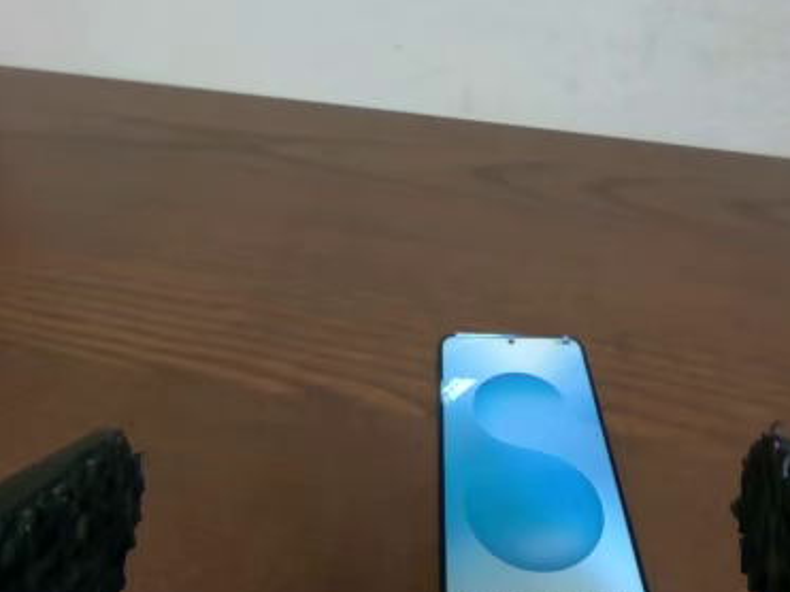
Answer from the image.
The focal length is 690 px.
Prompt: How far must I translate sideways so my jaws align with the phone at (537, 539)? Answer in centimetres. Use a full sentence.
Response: To line the gripper up with the phone at (537, 539), it needs to move 3.6 centimetres right.

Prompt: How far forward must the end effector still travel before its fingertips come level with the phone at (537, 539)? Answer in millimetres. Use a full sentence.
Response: Along the tool axis, the phone at (537, 539) sits beyond the tool tip by 115 millimetres.

